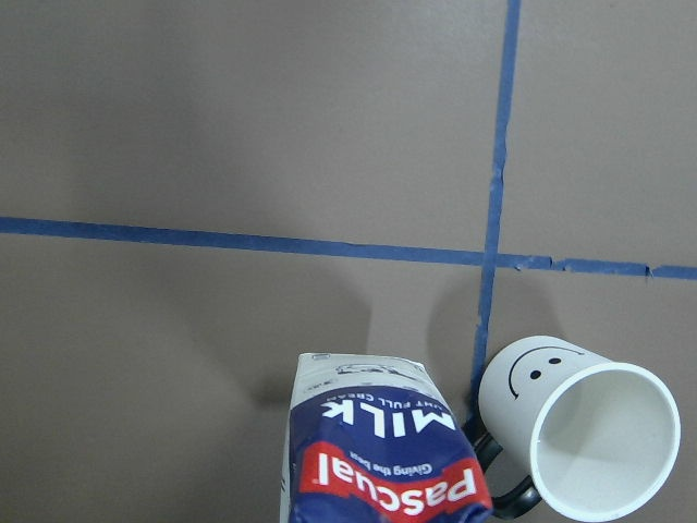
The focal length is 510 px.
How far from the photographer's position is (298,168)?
0.33 meters

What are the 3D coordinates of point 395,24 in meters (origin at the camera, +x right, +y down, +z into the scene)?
(0.031, -0.158, 0.334)

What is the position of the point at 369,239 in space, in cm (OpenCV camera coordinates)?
(1.4, -1.7, 34.5)

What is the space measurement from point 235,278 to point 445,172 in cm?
15.9

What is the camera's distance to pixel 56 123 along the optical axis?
30.7 cm

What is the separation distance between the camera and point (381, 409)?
0.679ft

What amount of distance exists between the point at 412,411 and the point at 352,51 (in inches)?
9.27

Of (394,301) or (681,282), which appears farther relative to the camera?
(681,282)

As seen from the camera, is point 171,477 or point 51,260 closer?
point 51,260

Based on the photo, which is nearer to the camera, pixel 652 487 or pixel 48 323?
pixel 652 487

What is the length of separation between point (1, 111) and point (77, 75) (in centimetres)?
5.0

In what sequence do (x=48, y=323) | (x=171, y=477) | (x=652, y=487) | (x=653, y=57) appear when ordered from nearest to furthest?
(x=652, y=487)
(x=48, y=323)
(x=171, y=477)
(x=653, y=57)

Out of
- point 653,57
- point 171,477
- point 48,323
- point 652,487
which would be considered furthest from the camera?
point 653,57

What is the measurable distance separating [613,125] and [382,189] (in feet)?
0.58

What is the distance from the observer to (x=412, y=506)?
172 millimetres

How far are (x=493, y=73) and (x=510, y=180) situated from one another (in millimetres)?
74

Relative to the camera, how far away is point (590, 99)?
360mm

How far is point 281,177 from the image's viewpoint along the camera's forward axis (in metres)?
0.33

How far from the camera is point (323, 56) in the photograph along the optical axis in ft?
1.08

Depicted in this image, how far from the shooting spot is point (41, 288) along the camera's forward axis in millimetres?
315

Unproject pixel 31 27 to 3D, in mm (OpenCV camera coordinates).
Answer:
(-190, -141, 300)

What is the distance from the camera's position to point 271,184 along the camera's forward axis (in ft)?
1.09

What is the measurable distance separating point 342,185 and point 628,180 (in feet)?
0.70
